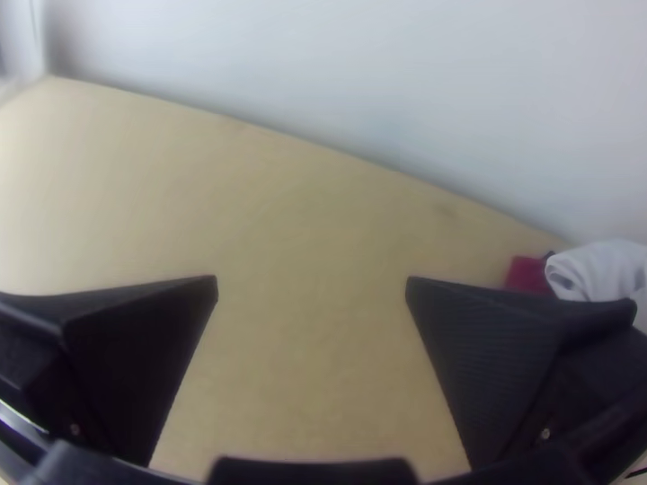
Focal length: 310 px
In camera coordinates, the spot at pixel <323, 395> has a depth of 8.7in.
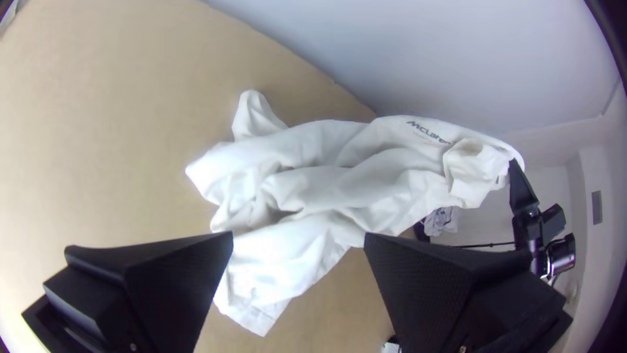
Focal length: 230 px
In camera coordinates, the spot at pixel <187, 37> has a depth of 9.2in.
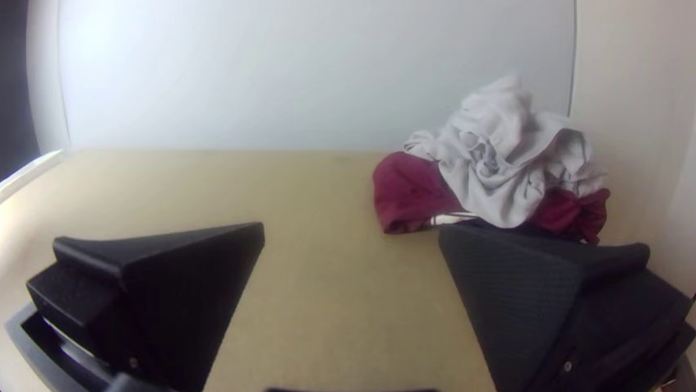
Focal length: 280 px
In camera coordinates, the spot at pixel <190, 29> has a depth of 21.7in.
